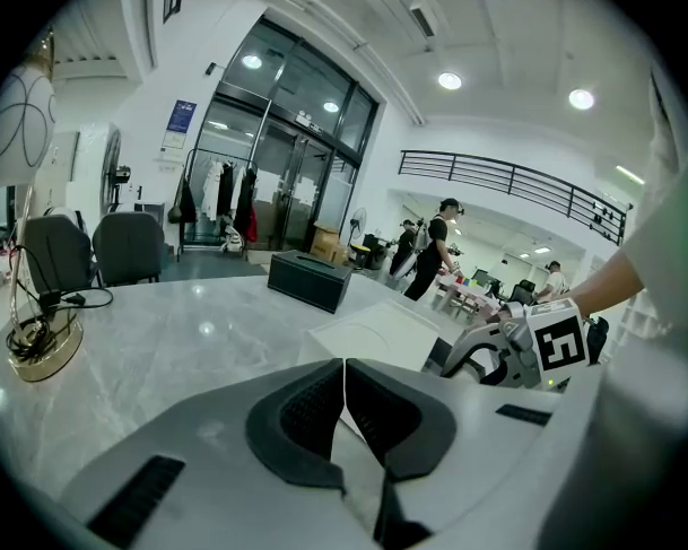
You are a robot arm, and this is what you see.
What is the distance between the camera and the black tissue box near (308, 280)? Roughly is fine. roughly 0.4 m
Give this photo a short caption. Gripper's view of a bright workspace
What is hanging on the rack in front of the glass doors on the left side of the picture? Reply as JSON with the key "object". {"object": "clothes"}
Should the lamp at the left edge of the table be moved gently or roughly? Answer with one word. Gently
